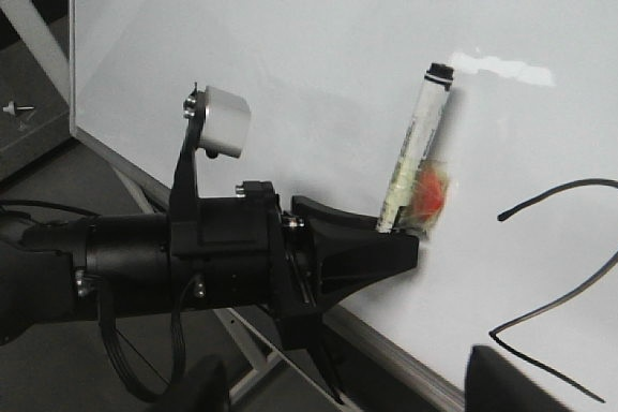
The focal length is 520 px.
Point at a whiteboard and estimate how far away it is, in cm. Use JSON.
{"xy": [568, 90], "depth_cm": 25.2}
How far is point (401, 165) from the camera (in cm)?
30.1
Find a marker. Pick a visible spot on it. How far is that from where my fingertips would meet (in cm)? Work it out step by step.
Where the fingertips would meet: pixel (350, 388), depth ≈ 11.7 cm
Marker: pixel (426, 115), depth ≈ 28.8 cm
Ahead = object depth - fingertip depth = 28.8 - 11.7 = 17.1 cm
Right of the fingertips ≈ 4.3 cm
Down from the fingertips ≈ -10.3 cm
Straight-line distance = √(ahead² + right² + down²) = √(17.1² + 4.3² + (-10.3)²) = 20.4 cm
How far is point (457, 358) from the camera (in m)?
0.319
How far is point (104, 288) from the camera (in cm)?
26.0
